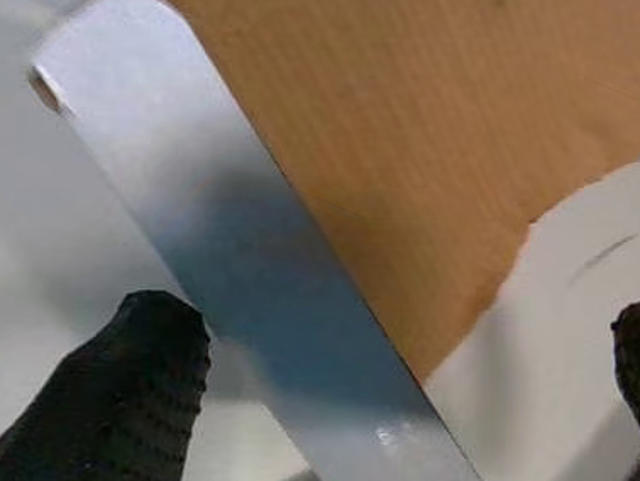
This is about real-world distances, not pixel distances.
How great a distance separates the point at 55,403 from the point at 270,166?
3.6 centimetres

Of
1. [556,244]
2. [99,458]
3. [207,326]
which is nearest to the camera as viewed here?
[99,458]

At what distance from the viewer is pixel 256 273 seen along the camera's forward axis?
86mm

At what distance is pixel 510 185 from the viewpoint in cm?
17.3

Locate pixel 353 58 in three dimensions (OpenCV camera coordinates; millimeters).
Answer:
(7, -38, 143)

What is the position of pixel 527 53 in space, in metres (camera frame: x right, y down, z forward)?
(0.053, -0.048, 0.172)

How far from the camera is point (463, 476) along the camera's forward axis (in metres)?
0.095

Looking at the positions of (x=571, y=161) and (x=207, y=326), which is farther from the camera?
(x=571, y=161)

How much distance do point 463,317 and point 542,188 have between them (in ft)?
0.142

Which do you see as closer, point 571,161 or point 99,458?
point 99,458

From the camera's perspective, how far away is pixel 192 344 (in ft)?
0.301

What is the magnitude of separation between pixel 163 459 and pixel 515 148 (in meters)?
0.124

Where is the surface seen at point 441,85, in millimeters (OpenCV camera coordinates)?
(28, -36, 158)

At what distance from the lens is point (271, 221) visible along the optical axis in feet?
0.280

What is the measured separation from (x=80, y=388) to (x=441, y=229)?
0.103 meters

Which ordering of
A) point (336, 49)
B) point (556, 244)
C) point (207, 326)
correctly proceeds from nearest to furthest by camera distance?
point (207, 326) → point (336, 49) → point (556, 244)

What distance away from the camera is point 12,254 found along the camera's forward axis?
4.52 inches

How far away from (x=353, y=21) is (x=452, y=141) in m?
0.038

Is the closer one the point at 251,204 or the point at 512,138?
the point at 251,204

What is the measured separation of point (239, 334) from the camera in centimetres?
8.7

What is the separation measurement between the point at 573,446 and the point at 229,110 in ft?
0.489

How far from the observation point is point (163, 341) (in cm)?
8.6

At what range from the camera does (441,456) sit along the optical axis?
0.094 metres
